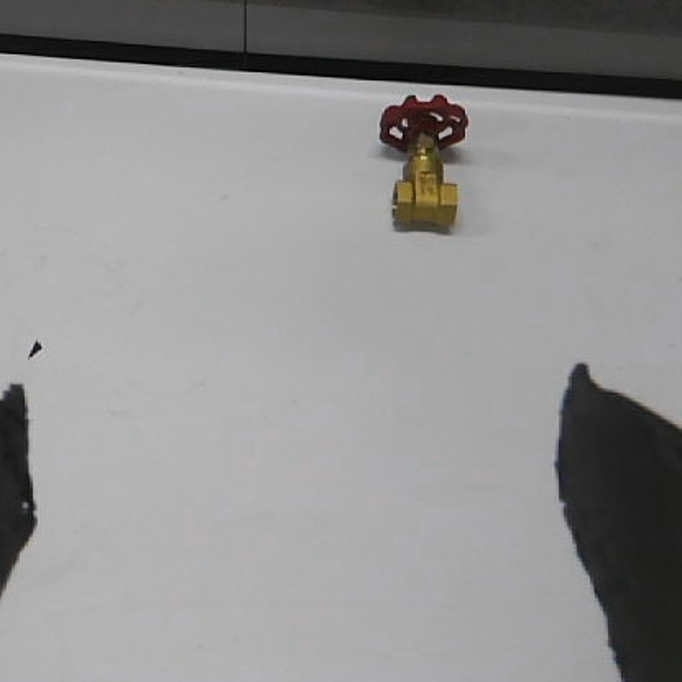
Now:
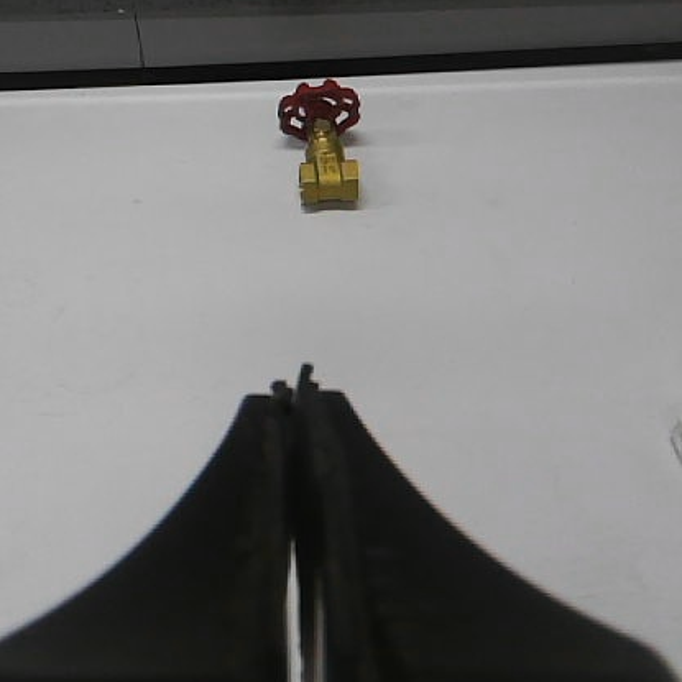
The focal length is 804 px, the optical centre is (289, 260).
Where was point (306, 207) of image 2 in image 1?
[397, 226]
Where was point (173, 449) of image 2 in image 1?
[238, 470]
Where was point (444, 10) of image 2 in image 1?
[570, 30]
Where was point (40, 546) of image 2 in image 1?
[98, 553]
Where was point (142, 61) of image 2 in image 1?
[244, 46]
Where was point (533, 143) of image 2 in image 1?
[646, 185]
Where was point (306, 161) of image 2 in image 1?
[404, 179]
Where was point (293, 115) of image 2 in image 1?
[394, 125]
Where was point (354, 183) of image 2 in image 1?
[451, 208]
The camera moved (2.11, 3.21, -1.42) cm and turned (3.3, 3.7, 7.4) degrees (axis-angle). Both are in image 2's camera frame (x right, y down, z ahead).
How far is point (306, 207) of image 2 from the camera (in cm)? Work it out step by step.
Match in image 1: (397, 226)
Lens distortion: small
Corrected for the turn = (397, 226) rotated by (-3.3, -3.7, -7.4) degrees = (342, 262)
Shift in y = 262 - 207 = 55 px
Pixels from centre = 262 - 260 = 2 px
Depth = (focal length * move down - pixels from centre * move ahead) / shift = (804 * 3.21 - 2 * (-1.42)) / 55 = (2580.84 - (-2.84)) / 55 = 2583.68 / 55 = 47.0 cm
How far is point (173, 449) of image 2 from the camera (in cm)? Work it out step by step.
Match in image 1: (238, 470)
Lens distortion: small
Corrected for the turn = (238, 470) rotated by (-3.3, -3.7, -7.4) degrees = (216, 530)
Shift in y = 530 - 449 = 81 px
Pixels from centre = 530 - 260 = 270 px
Depth = (focal length * move down - pixels from centre * move ahead) / shift = (804 * 3.21 - 270 * (-1.42)) / 81 = (2580.84 - (-383.4)) / 81 = 2964.24 / 81 = 36.6 cm
